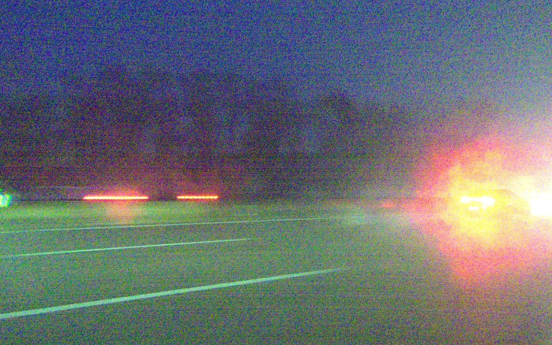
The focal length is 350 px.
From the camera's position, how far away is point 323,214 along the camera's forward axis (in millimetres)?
16311

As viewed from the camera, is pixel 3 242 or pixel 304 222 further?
pixel 304 222

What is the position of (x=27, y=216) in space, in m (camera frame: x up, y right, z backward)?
(-1.33, -7.78, -11.07)

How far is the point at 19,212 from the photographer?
36.2ft

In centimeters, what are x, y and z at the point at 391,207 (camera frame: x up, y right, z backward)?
(-186, 638, -1903)

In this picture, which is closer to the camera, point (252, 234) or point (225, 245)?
point (225, 245)

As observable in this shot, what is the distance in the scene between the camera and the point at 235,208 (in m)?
14.5

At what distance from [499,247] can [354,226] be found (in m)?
4.31

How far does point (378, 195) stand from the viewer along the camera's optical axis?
18.6 meters

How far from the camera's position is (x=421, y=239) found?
946cm

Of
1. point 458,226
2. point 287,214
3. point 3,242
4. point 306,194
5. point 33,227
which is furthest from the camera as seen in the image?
point 306,194

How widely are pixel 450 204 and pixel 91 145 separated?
58827 millimetres

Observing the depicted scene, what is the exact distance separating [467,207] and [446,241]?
8.32 m

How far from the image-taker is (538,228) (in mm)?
11916

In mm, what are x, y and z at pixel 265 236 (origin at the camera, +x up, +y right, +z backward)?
(-1654, -279, -9282)

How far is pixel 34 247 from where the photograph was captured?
7471mm

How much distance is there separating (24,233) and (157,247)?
3.81 meters

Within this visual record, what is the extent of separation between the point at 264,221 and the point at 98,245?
20.7 feet

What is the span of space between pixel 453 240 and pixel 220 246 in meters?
6.26

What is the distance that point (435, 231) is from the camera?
35.7 feet

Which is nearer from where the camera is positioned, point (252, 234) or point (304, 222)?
point (252, 234)

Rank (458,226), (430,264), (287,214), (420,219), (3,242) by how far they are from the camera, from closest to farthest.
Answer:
(430,264), (3,242), (458,226), (420,219), (287,214)

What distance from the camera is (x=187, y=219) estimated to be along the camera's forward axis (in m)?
13.3
